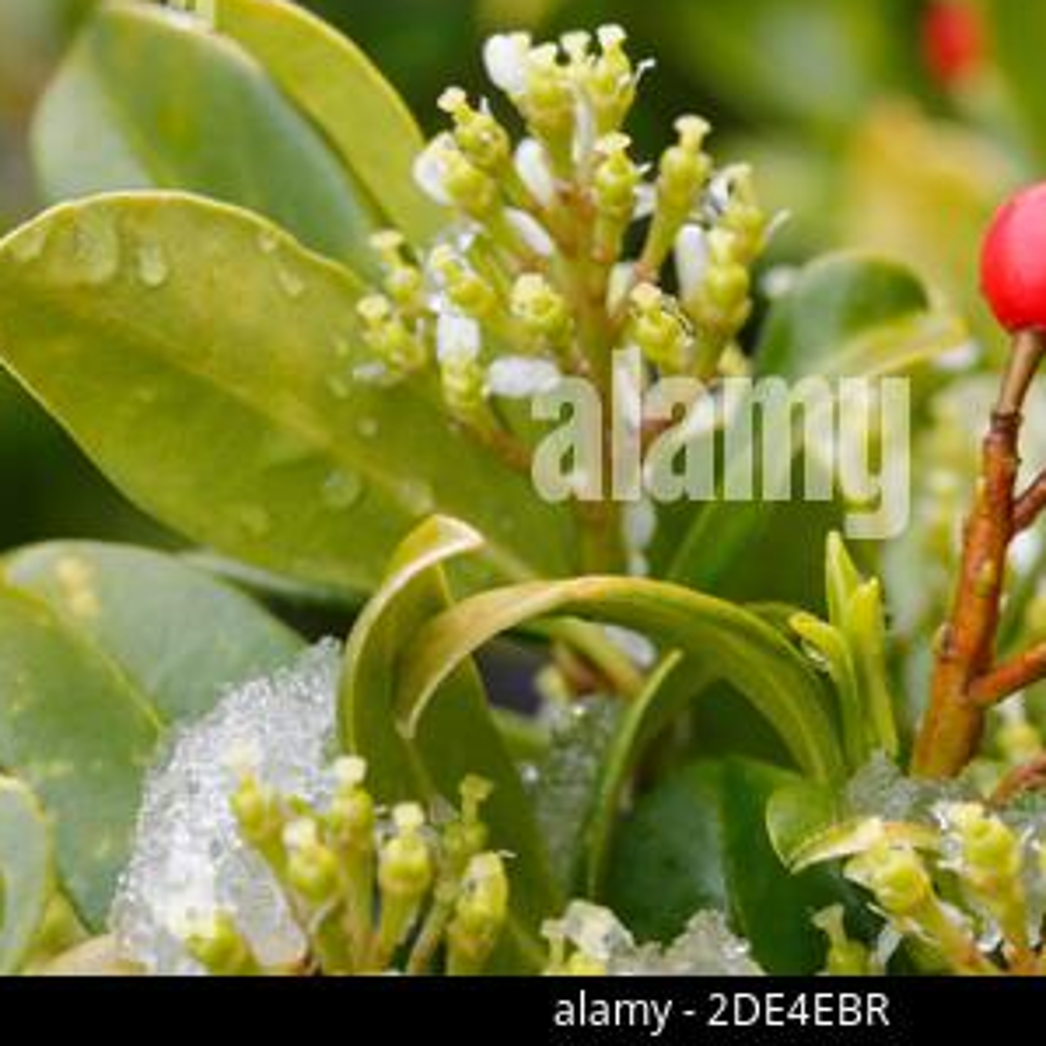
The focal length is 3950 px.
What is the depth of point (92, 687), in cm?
20.5
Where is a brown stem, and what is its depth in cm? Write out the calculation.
Location: (977, 578)
Opposite edges: (939, 774), (1026, 334)
Apparent size = √((1026 − 939)² + (774 − 334)²) = 449 px
Physical size ≈ 2.2 cm
Depth = focal length × physical size ÷ apparent size = 3950 × 2.2 ÷ 449 = 19.4 cm
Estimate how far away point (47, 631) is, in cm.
20.6
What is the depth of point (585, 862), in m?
0.208
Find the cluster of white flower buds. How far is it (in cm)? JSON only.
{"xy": [1009, 883], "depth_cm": 18.7}
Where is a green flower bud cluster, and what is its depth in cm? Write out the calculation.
Location: (561, 239)
Opposite edges: (358, 369), (708, 131)
Apparent size = √((708 − 358)² + (369 − 131)²) = 423 px
Physical size ≈ 2.2 cm
Depth = focal length × physical size ÷ apparent size = 3950 × 2.2 ÷ 423 = 20.5 cm
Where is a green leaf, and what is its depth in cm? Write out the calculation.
Location: (239, 390)
Opposite edges: (1, 243), (561, 571)
Apparent size = √((561 − 1)² + (571 − 243)²) = 649 px
Physical size ≈ 3.4 cm
Depth = focal length × physical size ÷ apparent size = 3950 × 3.4 ÷ 649 = 20.7 cm
